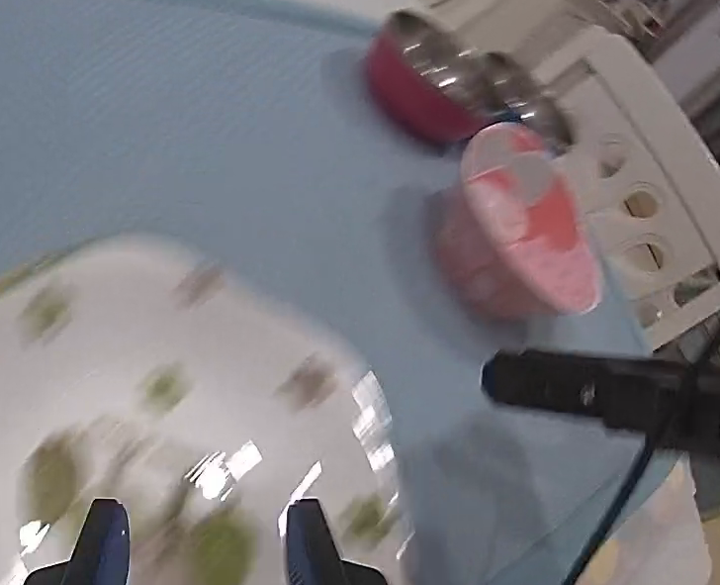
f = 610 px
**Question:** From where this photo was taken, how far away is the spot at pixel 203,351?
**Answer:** 23.0 centimeters

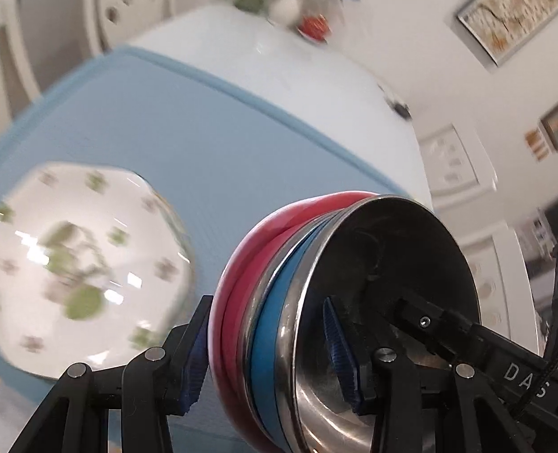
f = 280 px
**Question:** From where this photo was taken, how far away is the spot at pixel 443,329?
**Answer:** 9.8 centimeters

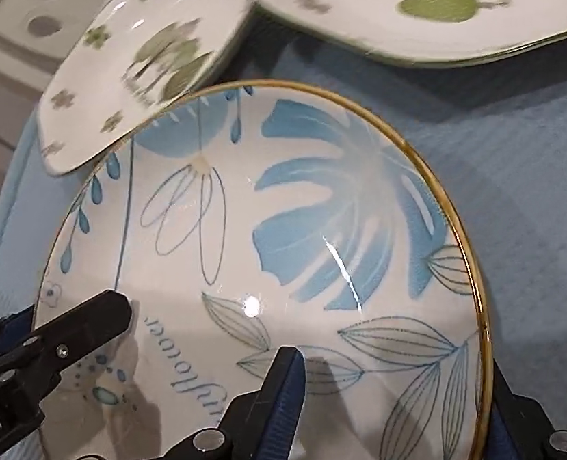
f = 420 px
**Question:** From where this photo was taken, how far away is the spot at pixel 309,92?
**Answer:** 13.4 centimeters

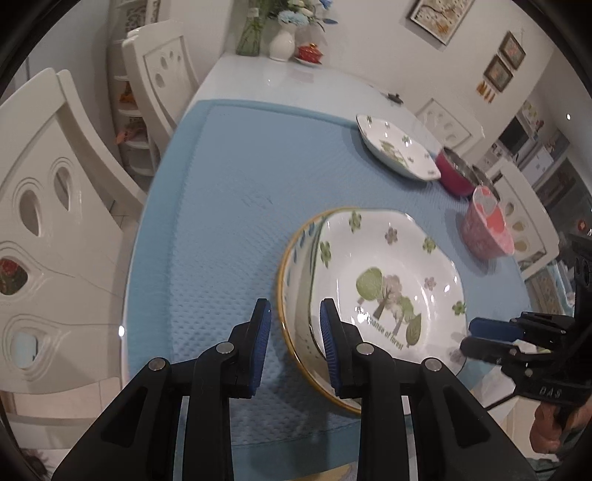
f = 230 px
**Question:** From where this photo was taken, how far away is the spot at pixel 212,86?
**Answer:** 38.5 centimeters

